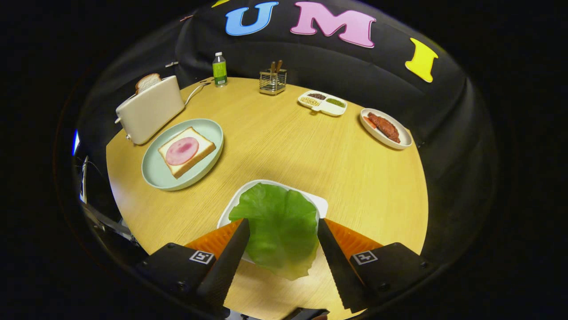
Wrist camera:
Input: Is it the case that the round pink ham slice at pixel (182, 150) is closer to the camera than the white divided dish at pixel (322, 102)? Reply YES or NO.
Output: YES
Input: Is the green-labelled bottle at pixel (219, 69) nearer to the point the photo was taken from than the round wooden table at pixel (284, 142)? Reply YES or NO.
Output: NO
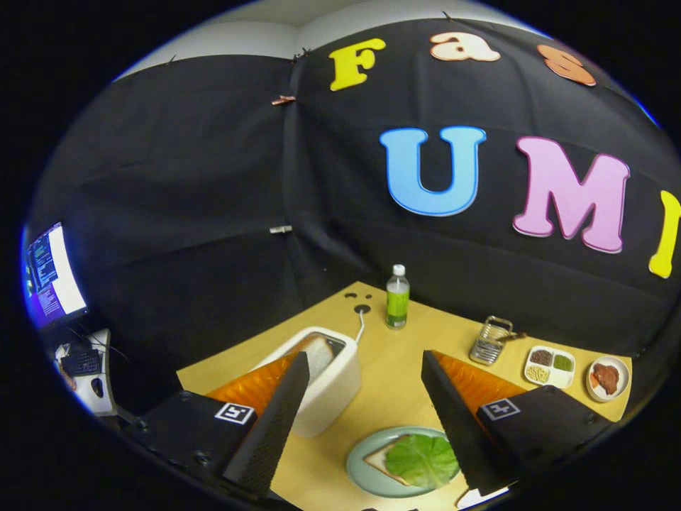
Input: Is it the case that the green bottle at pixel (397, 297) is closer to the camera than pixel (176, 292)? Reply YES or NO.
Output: YES
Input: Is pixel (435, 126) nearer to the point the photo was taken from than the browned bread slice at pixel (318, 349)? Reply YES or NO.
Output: NO
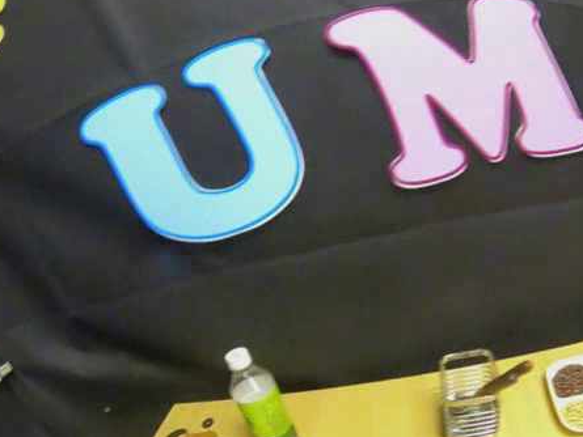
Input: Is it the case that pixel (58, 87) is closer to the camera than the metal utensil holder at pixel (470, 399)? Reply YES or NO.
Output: NO
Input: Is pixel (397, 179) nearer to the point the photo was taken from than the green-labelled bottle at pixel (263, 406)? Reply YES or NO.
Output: NO
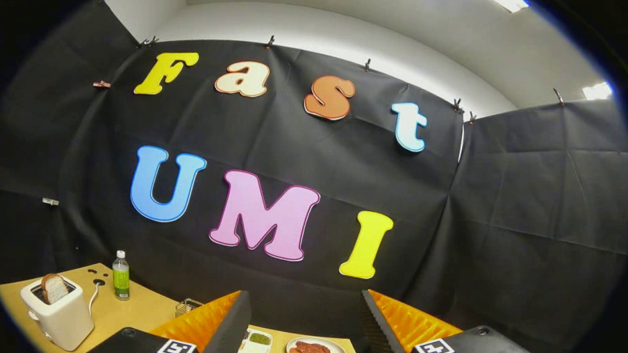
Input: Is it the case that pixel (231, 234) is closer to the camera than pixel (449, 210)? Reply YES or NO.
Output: YES
